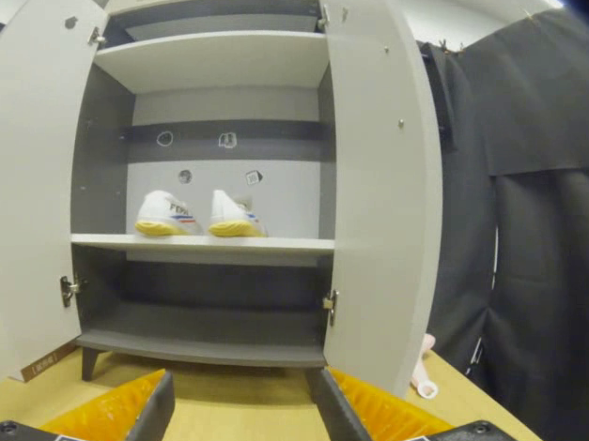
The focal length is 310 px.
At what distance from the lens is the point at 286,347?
1.483 feet

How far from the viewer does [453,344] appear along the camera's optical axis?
100.7 centimetres

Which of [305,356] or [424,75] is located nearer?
[424,75]

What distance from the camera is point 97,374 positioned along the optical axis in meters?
0.433

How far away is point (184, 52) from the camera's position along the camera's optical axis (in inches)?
21.02

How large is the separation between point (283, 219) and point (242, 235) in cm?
30.1

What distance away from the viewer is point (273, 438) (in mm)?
338

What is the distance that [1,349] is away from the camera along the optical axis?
219 millimetres

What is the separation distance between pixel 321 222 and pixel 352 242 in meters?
0.350

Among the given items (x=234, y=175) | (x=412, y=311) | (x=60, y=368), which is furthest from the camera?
(x=234, y=175)

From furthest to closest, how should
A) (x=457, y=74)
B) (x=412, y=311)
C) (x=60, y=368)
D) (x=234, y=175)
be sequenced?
(x=457, y=74), (x=234, y=175), (x=60, y=368), (x=412, y=311)

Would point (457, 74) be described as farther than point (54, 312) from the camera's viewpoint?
Yes

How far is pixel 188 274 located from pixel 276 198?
30.5cm

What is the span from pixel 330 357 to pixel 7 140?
60.3cm

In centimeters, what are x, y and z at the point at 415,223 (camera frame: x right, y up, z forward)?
(9.6, 0.0, 22.4)

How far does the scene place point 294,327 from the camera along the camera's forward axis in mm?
546

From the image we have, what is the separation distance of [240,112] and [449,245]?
0.860 metres

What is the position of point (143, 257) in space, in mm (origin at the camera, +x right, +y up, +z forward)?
(-375, -99, 678)

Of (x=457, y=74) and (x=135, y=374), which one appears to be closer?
(x=135, y=374)

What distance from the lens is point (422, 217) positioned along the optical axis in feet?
0.698

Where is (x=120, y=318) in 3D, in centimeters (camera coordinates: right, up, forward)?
(-35.4, -22.4, 51.3)

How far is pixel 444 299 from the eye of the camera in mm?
1005

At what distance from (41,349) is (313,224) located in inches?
26.01
